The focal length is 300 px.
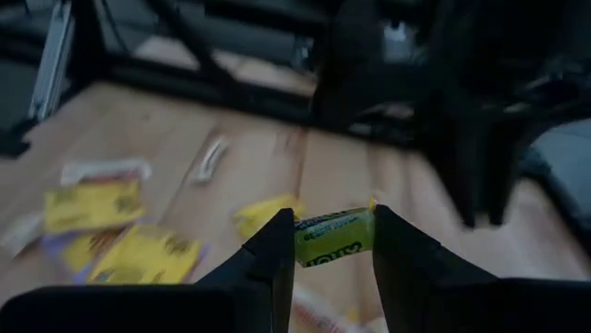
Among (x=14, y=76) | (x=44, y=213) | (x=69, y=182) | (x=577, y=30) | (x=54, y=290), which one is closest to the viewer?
(x=54, y=290)

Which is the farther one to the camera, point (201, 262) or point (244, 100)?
point (244, 100)

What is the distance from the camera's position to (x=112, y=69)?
46.9 centimetres

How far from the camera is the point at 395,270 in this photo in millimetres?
78

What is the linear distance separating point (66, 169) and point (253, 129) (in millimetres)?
230

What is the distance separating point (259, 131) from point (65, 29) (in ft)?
0.93

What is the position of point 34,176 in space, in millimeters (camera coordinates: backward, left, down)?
(-321, 278, 11)

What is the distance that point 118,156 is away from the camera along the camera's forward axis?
1.193 ft

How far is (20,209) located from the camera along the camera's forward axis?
0.960ft

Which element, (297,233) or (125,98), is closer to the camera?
(297,233)

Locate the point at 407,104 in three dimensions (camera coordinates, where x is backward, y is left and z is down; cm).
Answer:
(-17.6, -6.5, -3.6)

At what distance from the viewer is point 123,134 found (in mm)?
392

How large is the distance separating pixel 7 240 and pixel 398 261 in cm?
34.1

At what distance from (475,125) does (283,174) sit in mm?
248

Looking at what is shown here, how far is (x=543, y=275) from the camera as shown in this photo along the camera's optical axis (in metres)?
0.35

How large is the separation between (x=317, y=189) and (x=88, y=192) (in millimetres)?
250

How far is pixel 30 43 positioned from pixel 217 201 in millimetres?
428

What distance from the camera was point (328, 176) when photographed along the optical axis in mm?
407

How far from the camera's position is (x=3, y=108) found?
38.7 centimetres

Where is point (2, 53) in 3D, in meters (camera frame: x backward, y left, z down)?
(-0.464, 0.446, -0.172)

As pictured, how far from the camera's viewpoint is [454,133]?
185 mm

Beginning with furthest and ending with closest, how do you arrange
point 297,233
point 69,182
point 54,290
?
point 69,182
point 297,233
point 54,290

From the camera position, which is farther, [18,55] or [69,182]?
[18,55]
